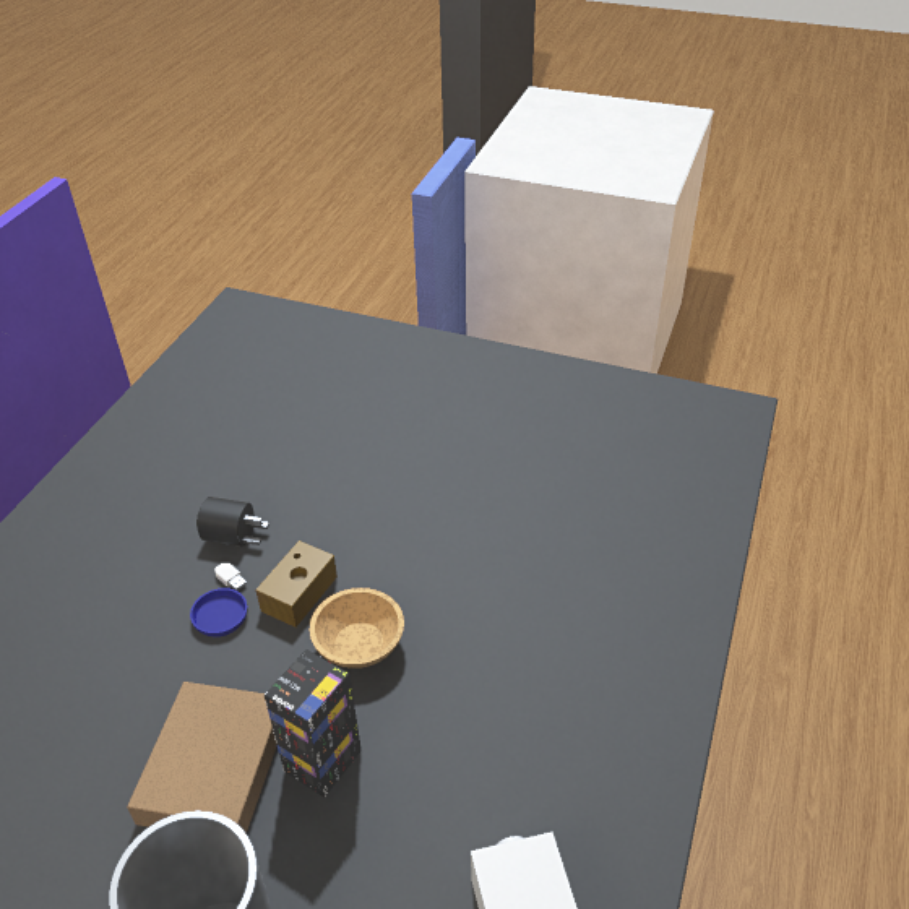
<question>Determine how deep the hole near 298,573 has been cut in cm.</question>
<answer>0.9 centimetres</answer>
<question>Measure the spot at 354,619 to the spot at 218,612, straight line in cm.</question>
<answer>13.2 centimetres</answer>
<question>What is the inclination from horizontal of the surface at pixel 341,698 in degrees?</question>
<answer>90 deg</answer>
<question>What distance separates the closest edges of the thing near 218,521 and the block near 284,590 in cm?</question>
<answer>4.6 centimetres</answer>
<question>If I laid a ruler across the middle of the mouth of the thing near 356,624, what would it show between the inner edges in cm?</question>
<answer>7.5 centimetres</answer>
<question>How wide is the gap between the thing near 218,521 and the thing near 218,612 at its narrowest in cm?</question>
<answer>5.4 centimetres</answer>
